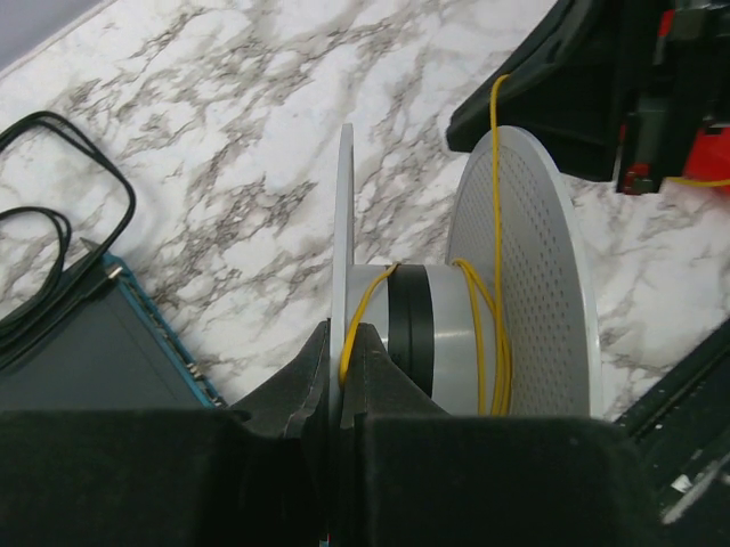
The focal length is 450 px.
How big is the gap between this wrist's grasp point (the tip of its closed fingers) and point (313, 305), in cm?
31.1

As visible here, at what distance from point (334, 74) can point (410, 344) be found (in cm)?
41.6

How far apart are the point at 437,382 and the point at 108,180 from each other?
461 mm

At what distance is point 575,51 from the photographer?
0.503 ft

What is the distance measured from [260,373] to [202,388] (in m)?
0.057

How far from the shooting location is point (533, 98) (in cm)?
18.7

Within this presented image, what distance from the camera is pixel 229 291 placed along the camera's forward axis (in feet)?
1.507

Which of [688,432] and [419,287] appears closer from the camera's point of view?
[419,287]

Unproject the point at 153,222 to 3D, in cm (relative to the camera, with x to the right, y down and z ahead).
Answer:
(-22.8, -6.0, 47.2)

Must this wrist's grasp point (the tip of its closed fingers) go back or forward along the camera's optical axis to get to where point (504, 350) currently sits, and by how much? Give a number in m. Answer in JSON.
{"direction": "forward", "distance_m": 0.021}

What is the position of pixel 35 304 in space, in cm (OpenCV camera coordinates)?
(-29.9, 2.3, 39.7)

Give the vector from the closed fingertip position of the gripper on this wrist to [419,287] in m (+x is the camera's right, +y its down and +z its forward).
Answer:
(0.027, -0.015, 0.033)

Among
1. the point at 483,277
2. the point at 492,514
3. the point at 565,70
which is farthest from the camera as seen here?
the point at 483,277

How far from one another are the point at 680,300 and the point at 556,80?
38.1 centimetres

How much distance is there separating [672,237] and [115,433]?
1.794ft

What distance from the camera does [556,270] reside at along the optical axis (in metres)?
0.136

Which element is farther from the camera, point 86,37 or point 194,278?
point 86,37

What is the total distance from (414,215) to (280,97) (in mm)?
201

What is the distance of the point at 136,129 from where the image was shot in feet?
1.608

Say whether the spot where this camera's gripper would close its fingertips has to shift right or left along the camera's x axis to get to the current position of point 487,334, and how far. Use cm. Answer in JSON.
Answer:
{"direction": "right", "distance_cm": 5.3}

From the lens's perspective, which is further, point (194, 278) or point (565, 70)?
point (194, 278)

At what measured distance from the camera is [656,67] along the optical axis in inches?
5.80

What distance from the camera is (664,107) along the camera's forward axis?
0.149m

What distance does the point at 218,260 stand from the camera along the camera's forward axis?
1.525 ft

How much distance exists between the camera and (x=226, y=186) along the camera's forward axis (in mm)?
477

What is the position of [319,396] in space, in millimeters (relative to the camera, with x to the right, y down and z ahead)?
(-9, 23, 87)

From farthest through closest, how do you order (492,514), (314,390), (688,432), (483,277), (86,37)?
(86,37)
(688,432)
(483,277)
(314,390)
(492,514)
